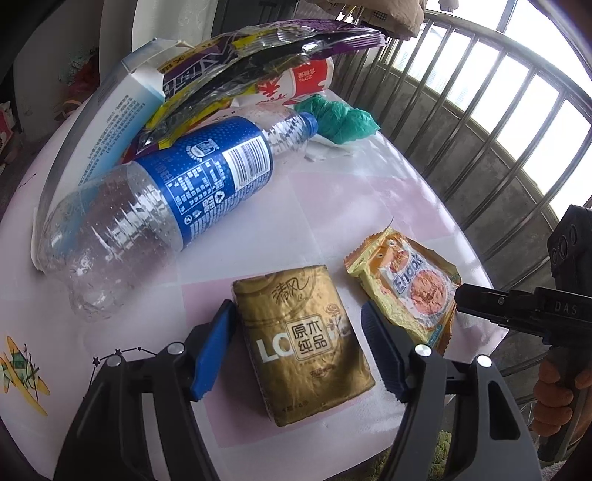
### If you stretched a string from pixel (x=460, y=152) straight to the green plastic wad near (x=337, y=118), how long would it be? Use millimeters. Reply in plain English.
Roughly 860 millimeters.

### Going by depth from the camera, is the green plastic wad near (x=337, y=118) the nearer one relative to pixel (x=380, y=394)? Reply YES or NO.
NO

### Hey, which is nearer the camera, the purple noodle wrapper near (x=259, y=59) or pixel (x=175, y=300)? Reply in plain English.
The purple noodle wrapper near (x=259, y=59), it seems.

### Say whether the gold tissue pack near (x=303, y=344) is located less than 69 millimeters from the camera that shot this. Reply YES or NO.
NO

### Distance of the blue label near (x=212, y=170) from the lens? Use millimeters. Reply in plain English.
I'd say 110 millimeters.

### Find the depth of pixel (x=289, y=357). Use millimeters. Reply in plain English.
I'd say 90 millimeters.

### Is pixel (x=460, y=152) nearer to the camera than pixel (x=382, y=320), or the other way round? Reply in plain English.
Pixel (x=382, y=320), I think.

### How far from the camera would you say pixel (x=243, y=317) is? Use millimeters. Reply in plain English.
The camera is 99 millimeters from pixel (x=243, y=317).

